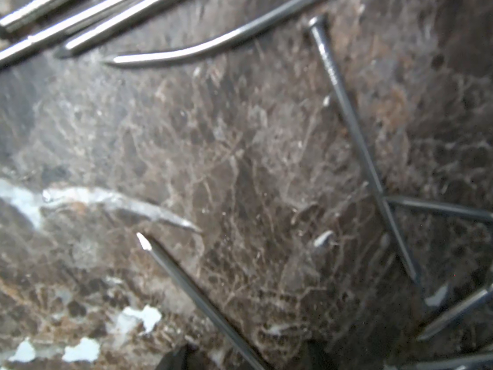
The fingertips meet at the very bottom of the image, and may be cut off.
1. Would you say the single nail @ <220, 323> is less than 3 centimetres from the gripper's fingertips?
yes
